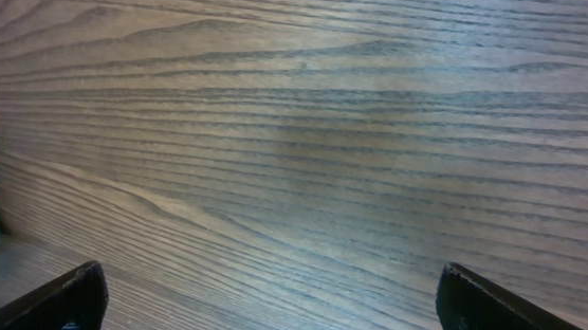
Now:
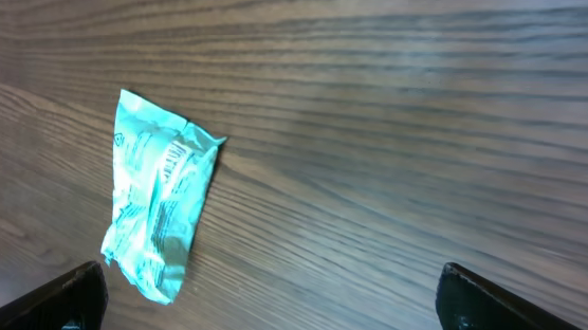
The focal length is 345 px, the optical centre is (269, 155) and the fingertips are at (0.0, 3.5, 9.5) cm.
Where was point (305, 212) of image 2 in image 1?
[224, 243]
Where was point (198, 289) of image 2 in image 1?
[131, 321]
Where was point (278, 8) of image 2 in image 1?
[196, 78]
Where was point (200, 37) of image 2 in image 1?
[132, 97]
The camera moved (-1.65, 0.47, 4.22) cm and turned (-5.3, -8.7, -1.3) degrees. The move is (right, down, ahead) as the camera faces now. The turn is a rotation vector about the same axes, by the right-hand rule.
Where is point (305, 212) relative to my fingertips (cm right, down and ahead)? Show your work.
Match in image 1: (224, 243)
Lens distortion: small
Without the rotation = (224, 243) rotated by (5.3, 8.7, 1.3) degrees = (275, 209)
Parallax in x = 275 - 305 = -30 px
Pixels from centre = 275 - 269 = 6 px
Depth = (focal length × move right - pixels from centre × move ahead) / parallax = (345 × (-1.65) - 6 × 4.22) / (-30) = (-569.25 - 25.32) / (-30) = -594.57 / (-30) = 19.8 cm
Right of the camera = (x - centre x) × depth / focal length = (305 - 269) × 19.8 / 345 = 2.1 cm
Down from the camera = (y - centre y) × depth / focal length = (212 - 155) × 19.8 / 345 = 3.3 cm
Offset = (right, down, depth) - fingertips = (2.1, 3.3, 19.8) - (0.0, 3.5, 9.5) = (2.1, -0.2, 10.3) cm
Would closing now pinch that exact spot? no
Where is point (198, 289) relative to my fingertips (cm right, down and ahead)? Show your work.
Match in image 1: (131, 321)
Lens distortion: small, but the shift is too small to rely on once the turn is undone
Depth ≈ 25.8 cm
Right of the camera = (x - centre x) × depth / focal length = (198 - 269) × 25.8 / 345 = -5.3 cm
Down from the camera = (y - centre y) × depth / focal length = (289 - 155) × 25.8 / 345 = 10.0 cm
Offset = (right, down, depth) - fingertips = (-5.3, 10.0, 25.8) - (0.0, 3.5, 9.5) = (-5.3, 6.5, 16.3) cm
Would closing now pinch that exact spot? no
